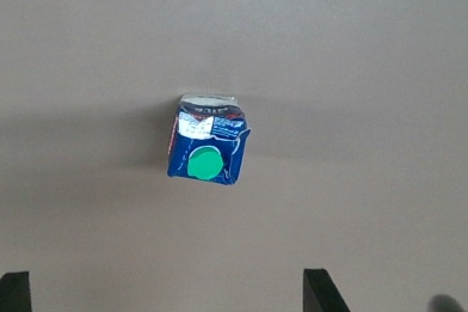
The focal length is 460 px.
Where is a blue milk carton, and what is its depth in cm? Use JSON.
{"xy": [211, 130], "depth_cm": 43.3}
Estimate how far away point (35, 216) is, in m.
0.652
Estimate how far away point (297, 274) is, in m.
0.671
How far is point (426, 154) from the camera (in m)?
0.647
